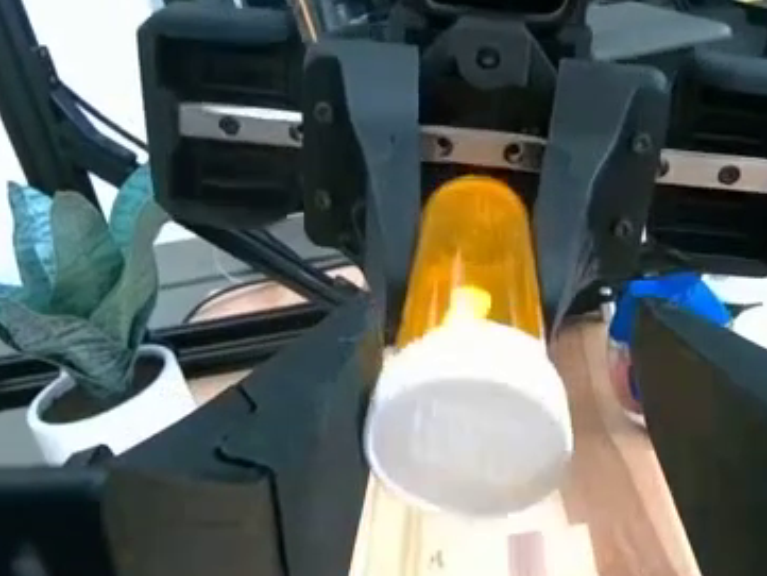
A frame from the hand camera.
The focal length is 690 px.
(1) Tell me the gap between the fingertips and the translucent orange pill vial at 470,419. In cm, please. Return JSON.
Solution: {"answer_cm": 2.3}
